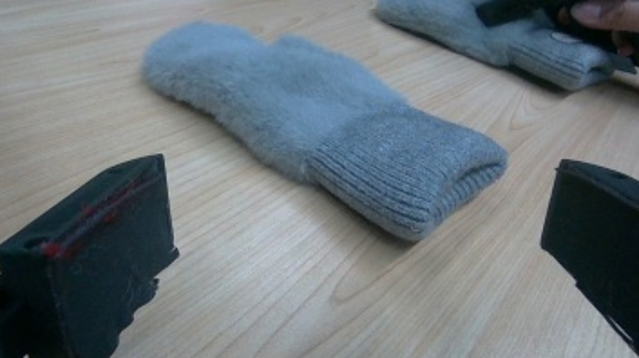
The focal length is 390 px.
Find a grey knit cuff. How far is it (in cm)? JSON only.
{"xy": [404, 163], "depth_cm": 16.9}
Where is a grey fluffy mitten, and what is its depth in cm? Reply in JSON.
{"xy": [319, 118], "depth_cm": 20.5}
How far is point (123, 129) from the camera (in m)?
0.215
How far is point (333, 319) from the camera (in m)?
0.142
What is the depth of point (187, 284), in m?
0.146
